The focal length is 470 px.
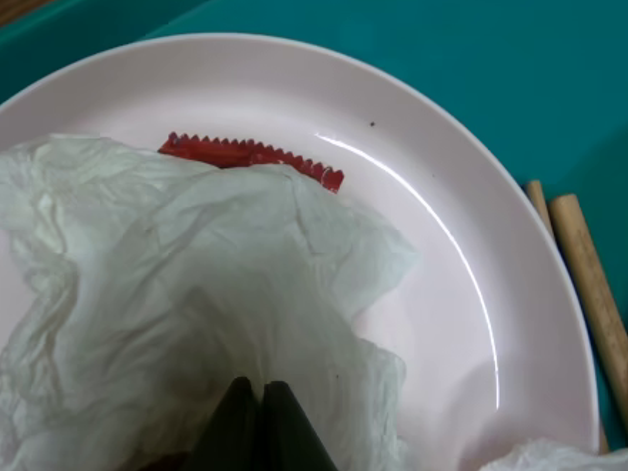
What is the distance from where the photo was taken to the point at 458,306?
0.135 metres

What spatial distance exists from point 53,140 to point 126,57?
0.030 metres

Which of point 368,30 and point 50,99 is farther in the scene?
point 368,30

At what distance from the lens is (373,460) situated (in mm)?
115

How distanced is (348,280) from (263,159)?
41mm

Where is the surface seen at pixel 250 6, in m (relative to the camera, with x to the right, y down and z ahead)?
(-0.021, -0.074, 0.147)

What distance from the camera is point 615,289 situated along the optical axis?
14.6cm

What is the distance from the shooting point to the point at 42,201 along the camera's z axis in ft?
0.380

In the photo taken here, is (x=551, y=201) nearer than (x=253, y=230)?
No

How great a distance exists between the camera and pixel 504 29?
0.153 metres

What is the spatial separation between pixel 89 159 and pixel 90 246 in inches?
0.94

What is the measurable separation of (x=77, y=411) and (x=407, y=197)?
10.5cm

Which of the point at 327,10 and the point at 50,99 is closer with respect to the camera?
the point at 50,99

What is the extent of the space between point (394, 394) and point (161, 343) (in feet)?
0.202

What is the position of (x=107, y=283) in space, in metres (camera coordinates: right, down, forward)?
(-0.053, 0.012, 0.114)

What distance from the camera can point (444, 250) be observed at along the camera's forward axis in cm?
13.6

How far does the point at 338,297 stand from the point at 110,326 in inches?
2.34

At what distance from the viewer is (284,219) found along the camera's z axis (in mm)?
120

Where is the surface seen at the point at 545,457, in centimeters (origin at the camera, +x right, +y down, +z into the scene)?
(5.5, 5.3, 11.7)

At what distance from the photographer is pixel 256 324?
11.7cm

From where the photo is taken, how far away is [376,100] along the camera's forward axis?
0.129 metres
